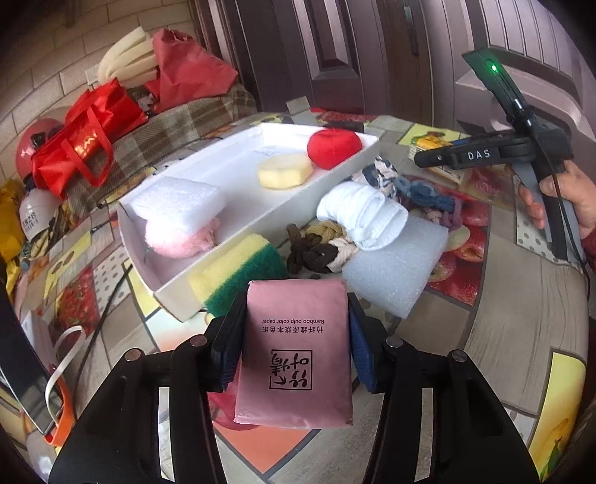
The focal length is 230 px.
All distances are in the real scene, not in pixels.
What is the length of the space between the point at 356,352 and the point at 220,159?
0.36 metres

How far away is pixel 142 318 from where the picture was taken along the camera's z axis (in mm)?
161

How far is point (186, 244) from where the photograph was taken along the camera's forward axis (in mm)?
182

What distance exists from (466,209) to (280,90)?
839mm

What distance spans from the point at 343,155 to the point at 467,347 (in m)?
0.23

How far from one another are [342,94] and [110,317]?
873 millimetres

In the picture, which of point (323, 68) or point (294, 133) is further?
point (323, 68)

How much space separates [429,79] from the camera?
14.49 inches

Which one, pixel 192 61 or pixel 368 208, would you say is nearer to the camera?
pixel 368 208

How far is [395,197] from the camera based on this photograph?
0.597 feet

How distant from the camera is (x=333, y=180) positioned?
0.691 feet

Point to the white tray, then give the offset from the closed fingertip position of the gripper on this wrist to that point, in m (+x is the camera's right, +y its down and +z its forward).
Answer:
(261, 220), offset (-0.025, -0.052, 0.036)

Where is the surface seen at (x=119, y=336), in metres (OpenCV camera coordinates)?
(-0.156, 0.083, 0.147)

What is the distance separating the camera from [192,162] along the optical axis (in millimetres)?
329

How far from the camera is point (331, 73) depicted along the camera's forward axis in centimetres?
64.8

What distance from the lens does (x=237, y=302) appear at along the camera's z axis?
0.342ft

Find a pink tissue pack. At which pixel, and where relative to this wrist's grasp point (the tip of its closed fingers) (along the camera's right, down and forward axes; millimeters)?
[296, 352], offset (1, 12, -40)

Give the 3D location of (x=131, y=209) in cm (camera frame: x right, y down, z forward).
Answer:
(-24.5, -5.1, 27.8)
